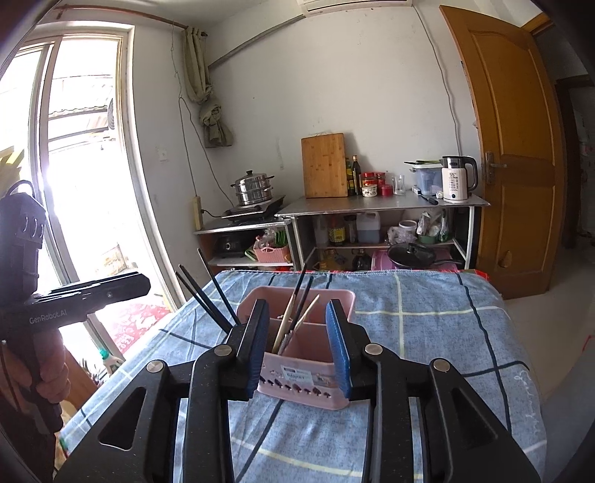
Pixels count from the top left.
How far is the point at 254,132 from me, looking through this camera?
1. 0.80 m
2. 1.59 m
2
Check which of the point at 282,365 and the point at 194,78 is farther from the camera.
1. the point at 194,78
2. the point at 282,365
1
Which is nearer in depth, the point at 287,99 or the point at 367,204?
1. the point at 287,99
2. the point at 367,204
2
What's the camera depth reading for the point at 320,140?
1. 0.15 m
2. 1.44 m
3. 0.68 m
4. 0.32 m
2
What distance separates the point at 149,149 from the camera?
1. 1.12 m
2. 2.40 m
1
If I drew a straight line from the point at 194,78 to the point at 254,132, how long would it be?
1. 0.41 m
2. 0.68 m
2
